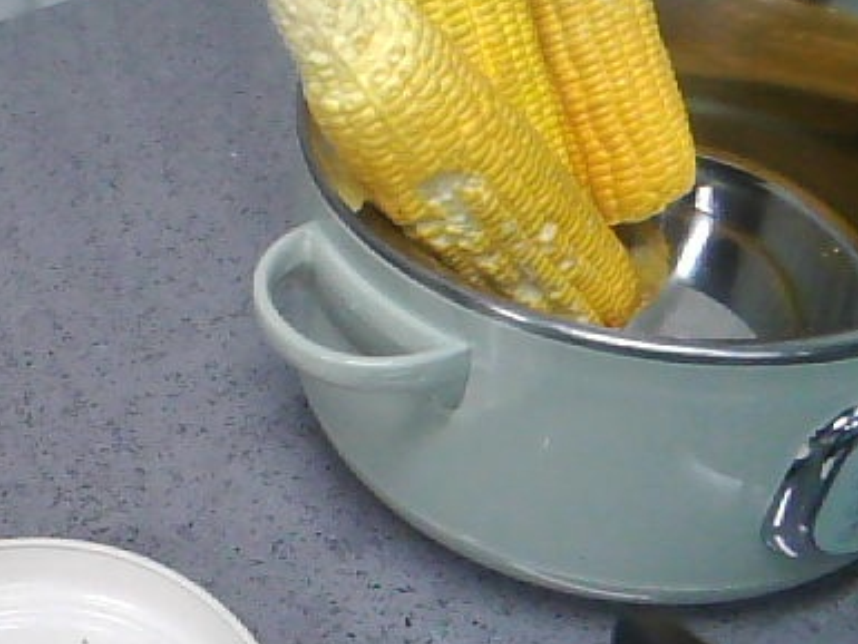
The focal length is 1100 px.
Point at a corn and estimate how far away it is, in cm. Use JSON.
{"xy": [449, 159], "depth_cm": 30.7}
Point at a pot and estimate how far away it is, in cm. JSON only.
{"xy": [618, 464], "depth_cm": 31.3}
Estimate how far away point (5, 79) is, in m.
0.638
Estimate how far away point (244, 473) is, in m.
0.438
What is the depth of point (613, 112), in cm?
39.8
